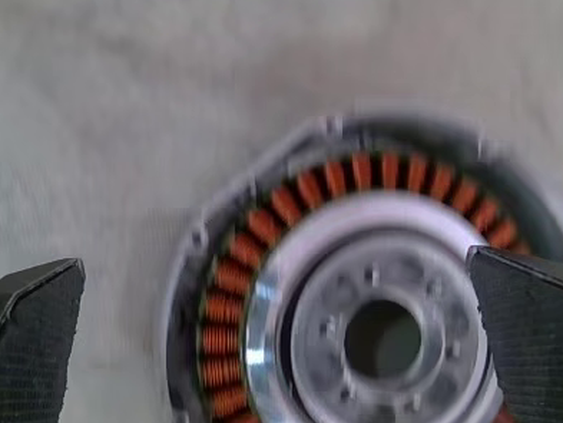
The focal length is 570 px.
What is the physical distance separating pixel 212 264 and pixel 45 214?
0.133ft

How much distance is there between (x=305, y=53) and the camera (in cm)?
14.7

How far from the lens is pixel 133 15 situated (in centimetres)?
13.5

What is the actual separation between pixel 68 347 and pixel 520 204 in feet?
0.366

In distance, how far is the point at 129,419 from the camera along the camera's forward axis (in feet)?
0.404

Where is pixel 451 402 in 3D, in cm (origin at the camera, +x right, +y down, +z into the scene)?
(3.8, 4.2, 12.7)

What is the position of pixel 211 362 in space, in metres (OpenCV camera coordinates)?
(-0.015, 0.032, 0.120)

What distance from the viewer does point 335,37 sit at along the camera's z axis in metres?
0.149

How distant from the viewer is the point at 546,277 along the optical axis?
8.4cm

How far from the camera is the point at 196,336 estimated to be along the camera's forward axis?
4.73 inches

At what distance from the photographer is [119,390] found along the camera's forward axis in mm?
123

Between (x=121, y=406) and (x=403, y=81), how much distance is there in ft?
0.350

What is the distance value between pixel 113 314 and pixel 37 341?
0.162 ft

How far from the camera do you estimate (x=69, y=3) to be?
130 mm

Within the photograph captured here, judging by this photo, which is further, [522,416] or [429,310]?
[429,310]

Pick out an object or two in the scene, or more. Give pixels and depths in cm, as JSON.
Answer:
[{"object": "silvery hub", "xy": [378, 347], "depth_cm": 12.7}]

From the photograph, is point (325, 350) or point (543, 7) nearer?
point (325, 350)

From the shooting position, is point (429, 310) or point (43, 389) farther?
point (429, 310)
